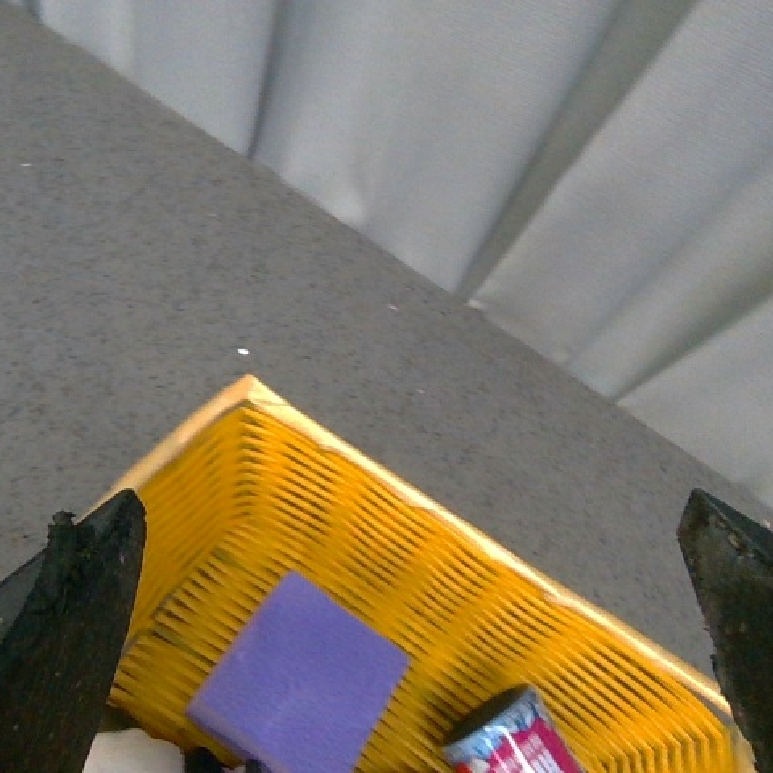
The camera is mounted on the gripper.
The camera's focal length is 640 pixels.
<question>Is the yellow woven basket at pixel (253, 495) right of the gripper or left of it?</question>
<answer>Left.</answer>
<question>Please give the horizontal and the vertical move that line up the jaws with the purple cube.</question>
<answer>2.8 centimetres left, then 14.0 centimetres down.</answer>
<question>Along the approach direction, how far is the yellow woven basket past the fingertips?</question>
<answer>Approximately 17.2 centimetres.</answer>
